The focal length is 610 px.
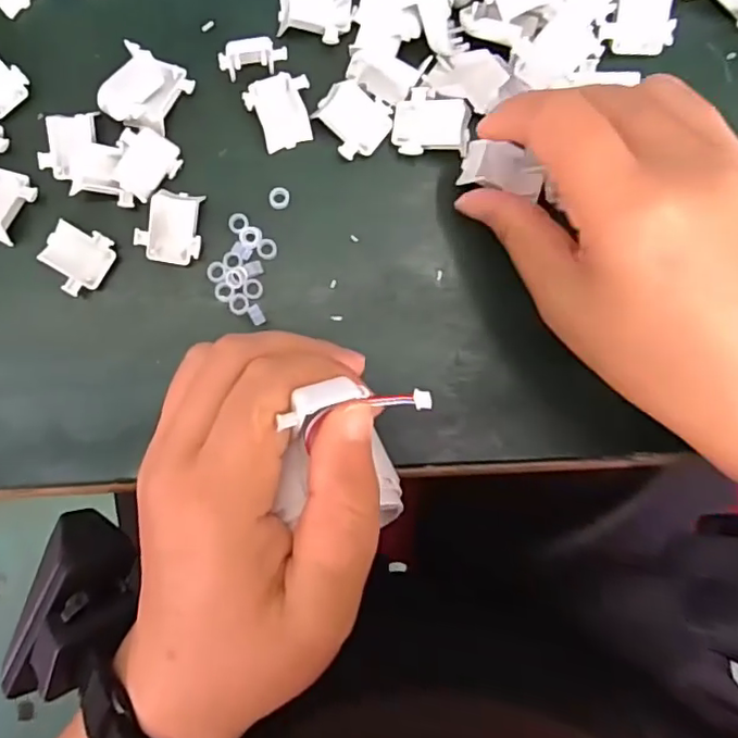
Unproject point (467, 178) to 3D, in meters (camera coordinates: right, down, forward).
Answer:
(0.041, -0.085, 0.270)

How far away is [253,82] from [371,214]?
0.081 meters

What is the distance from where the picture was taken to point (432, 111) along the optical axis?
26.4 cm

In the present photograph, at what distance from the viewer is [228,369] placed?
0.640ft

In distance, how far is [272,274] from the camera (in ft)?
0.874

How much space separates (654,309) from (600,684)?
0.839ft

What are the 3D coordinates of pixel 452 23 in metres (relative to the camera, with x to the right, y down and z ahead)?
(0.037, -0.157, 0.266)

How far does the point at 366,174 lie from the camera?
267 mm

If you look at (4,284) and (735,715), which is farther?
(735,715)

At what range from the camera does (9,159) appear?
248 mm

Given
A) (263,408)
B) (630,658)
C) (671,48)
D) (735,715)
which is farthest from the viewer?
(735,715)

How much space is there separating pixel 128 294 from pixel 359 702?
242 millimetres

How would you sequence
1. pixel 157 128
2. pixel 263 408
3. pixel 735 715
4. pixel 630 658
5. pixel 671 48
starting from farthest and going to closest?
1. pixel 735 715
2. pixel 630 658
3. pixel 671 48
4. pixel 157 128
5. pixel 263 408

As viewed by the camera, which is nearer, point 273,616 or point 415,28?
point 273,616

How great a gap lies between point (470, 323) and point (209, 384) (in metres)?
0.126

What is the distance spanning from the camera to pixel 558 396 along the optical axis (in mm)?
282

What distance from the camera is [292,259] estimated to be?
0.879 feet

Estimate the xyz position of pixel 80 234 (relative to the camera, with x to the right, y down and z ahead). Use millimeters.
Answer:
(-128, -60, 246)

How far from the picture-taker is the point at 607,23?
0.271 meters

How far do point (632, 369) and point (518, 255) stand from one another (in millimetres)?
56

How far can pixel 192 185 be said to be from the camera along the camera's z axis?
261 mm

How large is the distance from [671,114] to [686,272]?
0.184ft

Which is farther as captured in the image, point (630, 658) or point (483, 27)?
point (630, 658)
